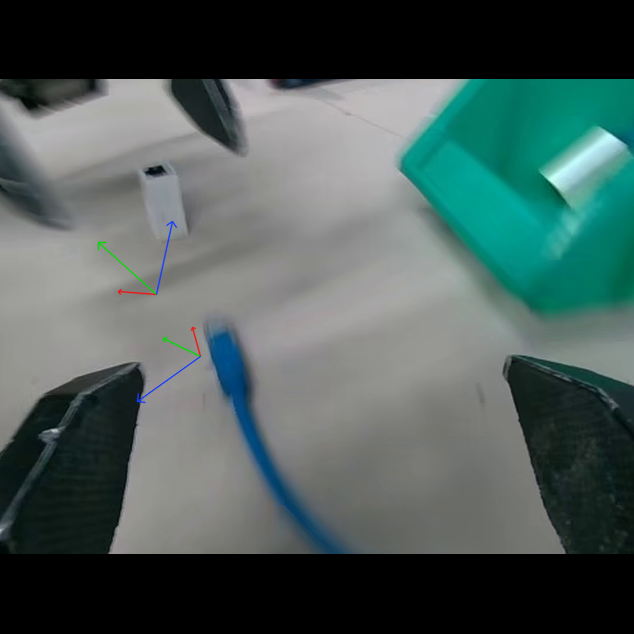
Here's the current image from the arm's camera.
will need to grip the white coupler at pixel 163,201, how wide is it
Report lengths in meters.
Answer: 0.019m
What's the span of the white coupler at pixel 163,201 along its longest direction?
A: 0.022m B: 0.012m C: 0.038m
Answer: C
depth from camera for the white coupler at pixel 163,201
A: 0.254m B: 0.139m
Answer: A
